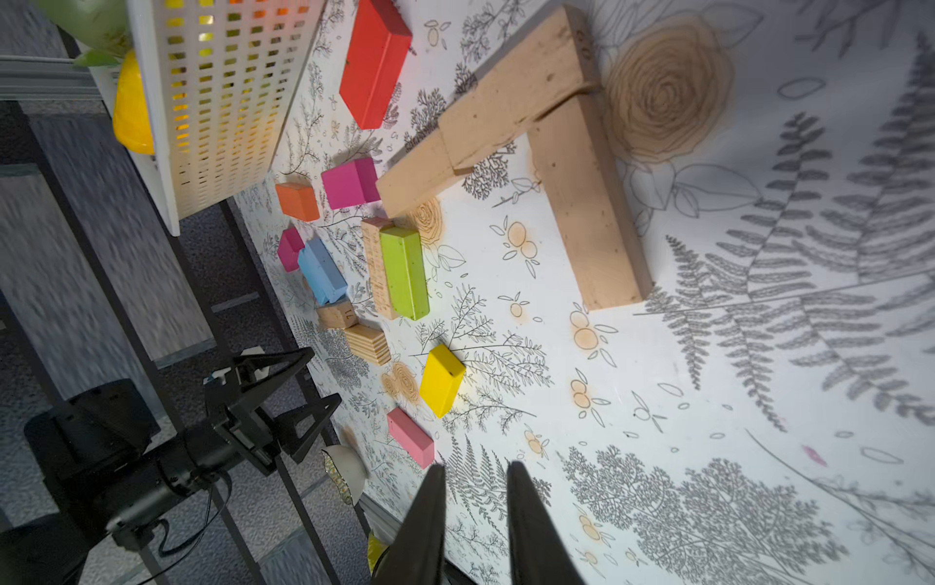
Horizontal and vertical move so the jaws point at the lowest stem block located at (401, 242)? 5.0cm to the left and 1.8cm up in the tool frame.
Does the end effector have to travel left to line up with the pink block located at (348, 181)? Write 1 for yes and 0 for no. 1
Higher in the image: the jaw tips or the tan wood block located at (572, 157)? In the image, the tan wood block located at (572, 157) appears higher than the jaw tips.
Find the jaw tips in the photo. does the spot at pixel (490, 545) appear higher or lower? In the photo, the spot at pixel (490, 545) appears lower than the jaw tips.
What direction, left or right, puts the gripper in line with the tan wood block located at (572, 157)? For the tan wood block located at (572, 157), it's right.
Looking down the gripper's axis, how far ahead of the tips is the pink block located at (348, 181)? Estimated 18.7cm.
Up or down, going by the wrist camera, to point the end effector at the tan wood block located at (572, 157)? Up, in its own frame.
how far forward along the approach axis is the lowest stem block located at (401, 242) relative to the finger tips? Around 15.1cm to go.
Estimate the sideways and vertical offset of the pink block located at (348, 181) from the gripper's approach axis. Aligning the claw with the pink block located at (348, 181) in the tool frame takes 9.3cm to the left and 5.0cm up.
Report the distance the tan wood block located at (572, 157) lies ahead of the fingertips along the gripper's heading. 7.1cm in the pointing direction.
